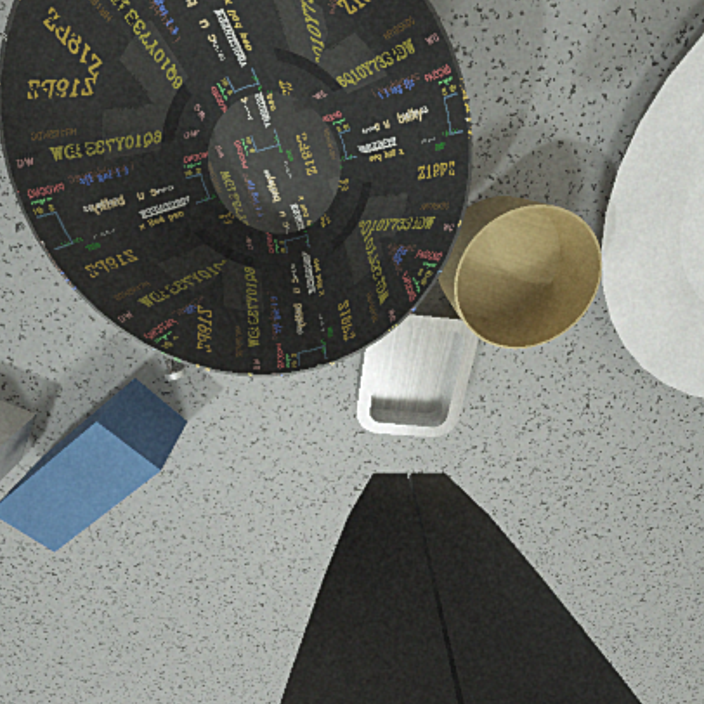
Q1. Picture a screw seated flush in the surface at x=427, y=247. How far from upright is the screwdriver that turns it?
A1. 65°

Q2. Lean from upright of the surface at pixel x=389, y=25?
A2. 28°

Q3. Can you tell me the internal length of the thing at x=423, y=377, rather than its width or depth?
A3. 0.061m

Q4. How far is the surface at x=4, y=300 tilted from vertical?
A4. 90°

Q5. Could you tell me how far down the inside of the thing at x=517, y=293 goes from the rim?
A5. 0.037m

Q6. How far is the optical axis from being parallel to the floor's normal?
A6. 26°

